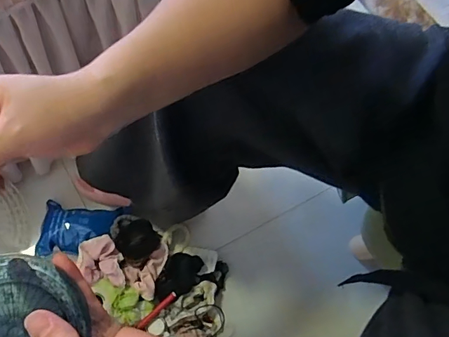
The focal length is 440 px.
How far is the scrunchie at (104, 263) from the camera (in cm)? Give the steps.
Endpoints: (94, 237), (94, 284)
True size ≈ 7.9 cm
Apparent size = 284 - 237 = 47 px
Depth = focal length · true size / apparent size = 440 · 7.9 / 47 = 74.0 cm
